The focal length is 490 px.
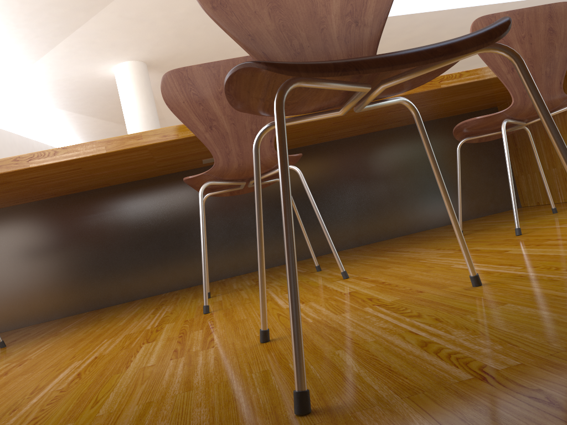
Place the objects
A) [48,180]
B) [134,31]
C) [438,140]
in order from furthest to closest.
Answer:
[134,31], [438,140], [48,180]

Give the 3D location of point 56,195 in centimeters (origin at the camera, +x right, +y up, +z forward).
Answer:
(-104, 8, 224)

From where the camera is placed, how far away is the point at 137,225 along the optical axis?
2.34 meters

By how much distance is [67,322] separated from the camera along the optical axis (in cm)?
201

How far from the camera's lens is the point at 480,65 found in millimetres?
9597

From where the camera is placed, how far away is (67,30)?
5258 millimetres

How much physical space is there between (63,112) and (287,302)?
737 cm

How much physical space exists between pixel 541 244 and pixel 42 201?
206 cm

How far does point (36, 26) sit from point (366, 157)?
4.16m

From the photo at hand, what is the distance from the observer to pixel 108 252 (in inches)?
91.2

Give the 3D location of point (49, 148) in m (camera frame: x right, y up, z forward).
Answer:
(-3.81, 1.04, 7.98)

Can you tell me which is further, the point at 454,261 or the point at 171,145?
the point at 171,145

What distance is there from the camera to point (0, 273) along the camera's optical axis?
88.4 inches

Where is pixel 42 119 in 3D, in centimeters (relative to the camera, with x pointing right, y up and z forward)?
(-376, 146, 768)

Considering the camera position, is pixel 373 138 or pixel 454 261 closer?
pixel 454 261

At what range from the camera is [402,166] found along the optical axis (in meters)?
2.55

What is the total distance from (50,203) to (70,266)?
308 mm

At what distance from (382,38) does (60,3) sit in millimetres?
4552

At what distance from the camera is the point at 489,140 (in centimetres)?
190

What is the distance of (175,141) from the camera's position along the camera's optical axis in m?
1.71

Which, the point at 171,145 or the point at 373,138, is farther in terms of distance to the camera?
the point at 373,138

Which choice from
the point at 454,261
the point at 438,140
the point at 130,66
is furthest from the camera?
the point at 130,66

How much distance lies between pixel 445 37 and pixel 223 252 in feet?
22.2
